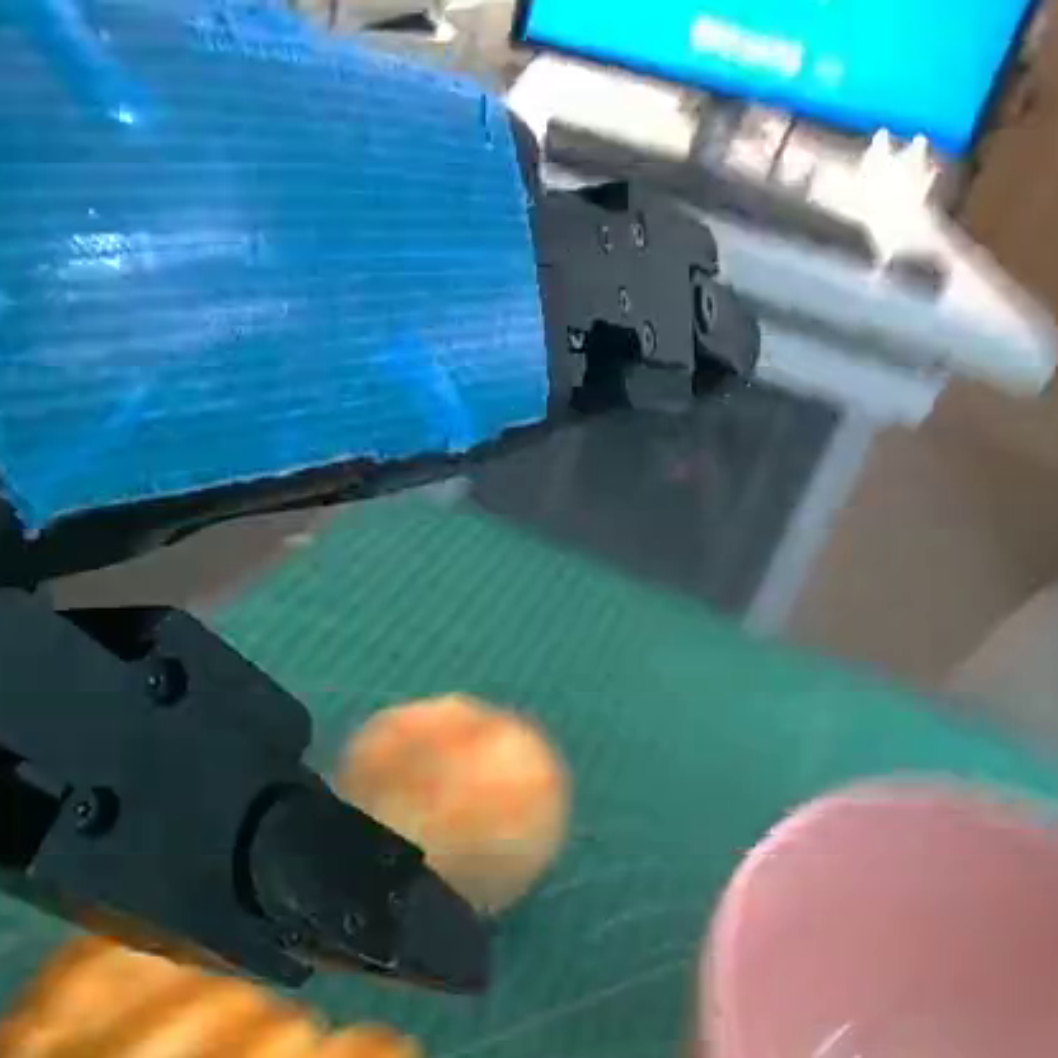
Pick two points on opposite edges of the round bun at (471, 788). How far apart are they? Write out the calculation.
Physical span ≈ 7.7 cm
Opposite edges: (379, 710), (554, 858)
Apparent span = √((554 - 379)² + (858 - 710)²) = 229 px
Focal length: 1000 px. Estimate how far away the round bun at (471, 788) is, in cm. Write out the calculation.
Distance = focal length · physical span / apparent span = 1000 · 7.7 / 229 = 33.6 cm
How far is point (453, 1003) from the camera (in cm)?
30.2
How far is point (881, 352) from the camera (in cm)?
118.3
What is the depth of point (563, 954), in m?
0.329
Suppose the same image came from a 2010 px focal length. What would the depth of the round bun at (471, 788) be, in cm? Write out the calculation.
Distance = focal length · physical span / apparent span = 2010 · 7.7 / 229 = 67.6 cm
